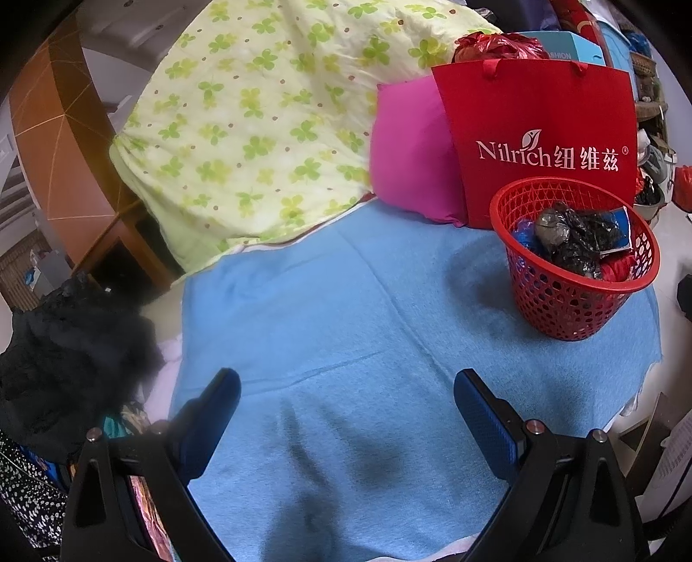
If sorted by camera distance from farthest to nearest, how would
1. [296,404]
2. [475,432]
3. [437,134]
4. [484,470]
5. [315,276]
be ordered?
[315,276] > [437,134] > [296,404] > [484,470] > [475,432]

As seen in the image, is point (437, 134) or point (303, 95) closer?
point (437, 134)

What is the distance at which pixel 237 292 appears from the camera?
2.245ft

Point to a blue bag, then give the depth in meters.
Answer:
(526, 238), 0.250 meters

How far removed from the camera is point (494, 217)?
0.263 m

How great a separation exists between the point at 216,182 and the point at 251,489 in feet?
3.295

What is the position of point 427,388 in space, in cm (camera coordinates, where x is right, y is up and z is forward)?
(10.1, -11.2, 30.2)

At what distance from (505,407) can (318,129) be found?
107.3 cm

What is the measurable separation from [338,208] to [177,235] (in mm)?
715

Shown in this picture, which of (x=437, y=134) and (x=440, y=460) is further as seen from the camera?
(x=437, y=134)

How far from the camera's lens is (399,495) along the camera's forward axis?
0.219m

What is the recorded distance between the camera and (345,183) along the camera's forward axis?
90.9 centimetres

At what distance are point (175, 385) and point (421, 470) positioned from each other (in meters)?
0.574

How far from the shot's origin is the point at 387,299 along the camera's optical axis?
17.49 inches

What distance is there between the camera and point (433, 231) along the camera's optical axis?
54.4 cm

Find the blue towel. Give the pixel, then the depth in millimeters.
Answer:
(346, 311), 468 millimeters

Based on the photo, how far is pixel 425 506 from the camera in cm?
19.9

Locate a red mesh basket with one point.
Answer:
(562, 311)

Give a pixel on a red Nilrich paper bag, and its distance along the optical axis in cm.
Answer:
(541,143), 25.8 cm

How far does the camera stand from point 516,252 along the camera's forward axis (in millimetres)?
221

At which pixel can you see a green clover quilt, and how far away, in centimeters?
[260,121], 83.3 centimeters

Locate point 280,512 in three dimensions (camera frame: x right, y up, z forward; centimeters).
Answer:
(-8.3, -27.4, 24.9)

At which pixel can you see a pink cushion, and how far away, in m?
(411, 160), 0.509 m
